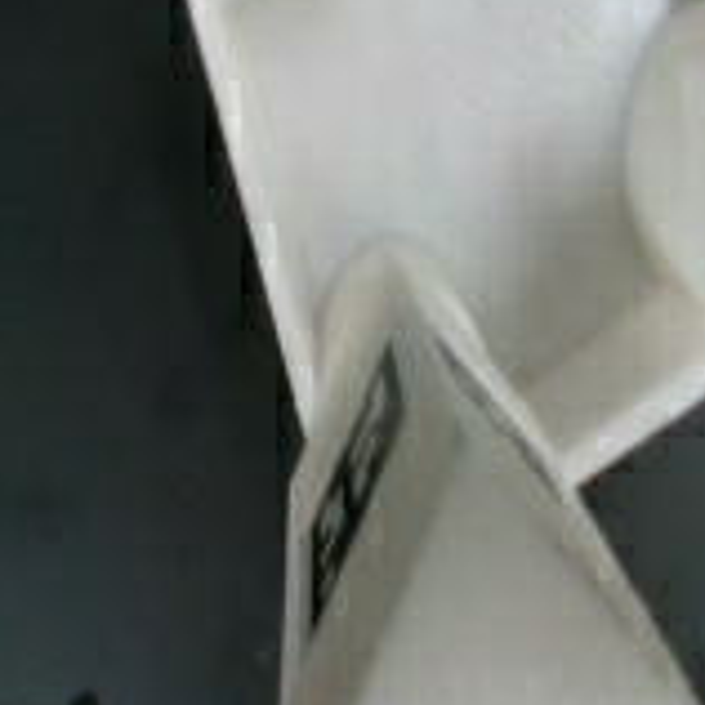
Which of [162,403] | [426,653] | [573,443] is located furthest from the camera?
[162,403]

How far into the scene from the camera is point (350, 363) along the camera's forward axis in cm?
11.7

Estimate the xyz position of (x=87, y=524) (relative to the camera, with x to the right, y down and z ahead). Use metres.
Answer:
(-0.058, 0.021, 0.154)

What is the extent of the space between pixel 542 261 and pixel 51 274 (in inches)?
4.02

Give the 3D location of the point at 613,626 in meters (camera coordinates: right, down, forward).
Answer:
(0.024, 0.014, 0.064)

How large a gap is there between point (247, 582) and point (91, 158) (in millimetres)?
60

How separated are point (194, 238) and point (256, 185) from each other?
1.29 inches

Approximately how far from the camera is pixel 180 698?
16.1 centimetres

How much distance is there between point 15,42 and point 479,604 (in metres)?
0.118

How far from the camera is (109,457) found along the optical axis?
0.499 feet

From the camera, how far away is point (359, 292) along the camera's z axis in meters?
0.132

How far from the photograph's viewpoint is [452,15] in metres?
0.142

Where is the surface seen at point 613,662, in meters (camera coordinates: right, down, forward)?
(0.024, 0.016, 0.064)

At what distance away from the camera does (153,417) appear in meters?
0.151

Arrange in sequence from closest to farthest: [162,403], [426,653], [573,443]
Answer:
1. [426,653]
2. [573,443]
3. [162,403]

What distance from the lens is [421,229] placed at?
14.8cm

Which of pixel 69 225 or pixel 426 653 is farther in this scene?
pixel 69 225

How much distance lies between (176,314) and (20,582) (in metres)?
0.049

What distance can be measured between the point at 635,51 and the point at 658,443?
49 mm

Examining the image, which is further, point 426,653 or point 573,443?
point 573,443

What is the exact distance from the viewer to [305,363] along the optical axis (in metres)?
0.123

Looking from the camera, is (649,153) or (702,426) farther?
(702,426)

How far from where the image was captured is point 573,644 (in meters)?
0.063
